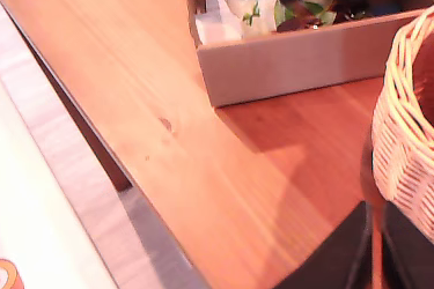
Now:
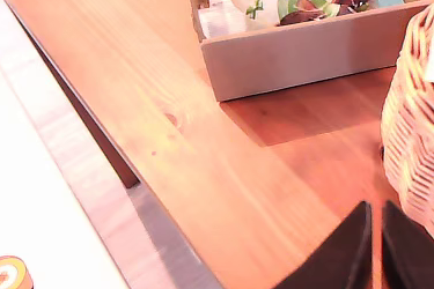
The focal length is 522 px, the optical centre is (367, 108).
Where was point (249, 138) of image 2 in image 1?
[242, 143]
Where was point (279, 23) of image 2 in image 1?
[275, 30]
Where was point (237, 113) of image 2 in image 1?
[232, 119]
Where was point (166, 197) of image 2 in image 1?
[158, 201]
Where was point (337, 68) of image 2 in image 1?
[332, 76]
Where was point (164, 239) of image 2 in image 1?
[156, 243]
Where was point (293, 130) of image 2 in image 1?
[286, 136]
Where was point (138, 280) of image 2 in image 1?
[128, 283]
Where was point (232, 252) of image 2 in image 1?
[223, 257]
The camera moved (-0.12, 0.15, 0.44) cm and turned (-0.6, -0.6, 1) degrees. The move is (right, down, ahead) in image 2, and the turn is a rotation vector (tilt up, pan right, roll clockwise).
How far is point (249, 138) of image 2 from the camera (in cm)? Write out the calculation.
Same point in image 1: (242, 143)
Lens distortion: small
With the camera's turn undone = (242, 143) rotated by (0.6, 0.6, -1) degrees = (248, 140)
Disparity in y = 140 - 138 = 2 px, too small to triangulate
Estimated depth ~ 41.8 cm
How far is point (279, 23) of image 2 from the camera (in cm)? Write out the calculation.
Same point in image 1: (275, 30)
Lens distortion: small
With the camera's turn undone = (275, 30) rotated by (0.6, 0.6, -1) degrees = (279, 26)
Disparity in y = 26 - 23 = 3 px, too small to triangulate
Estimated depth ~ 44.5 cm
